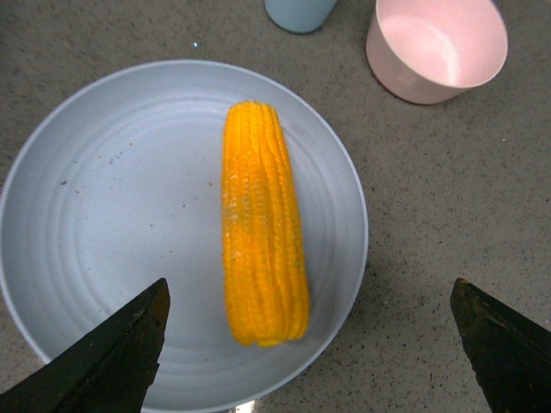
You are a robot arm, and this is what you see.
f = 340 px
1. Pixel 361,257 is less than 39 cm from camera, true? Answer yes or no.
Yes.
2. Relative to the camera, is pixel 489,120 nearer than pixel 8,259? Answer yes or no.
No.
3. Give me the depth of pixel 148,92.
The estimated depth of pixel 148,92 from the camera is 23.7 cm.
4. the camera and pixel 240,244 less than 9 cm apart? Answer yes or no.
No.
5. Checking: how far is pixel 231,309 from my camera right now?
Looking through the camera, pixel 231,309 is about 18.8 cm away.
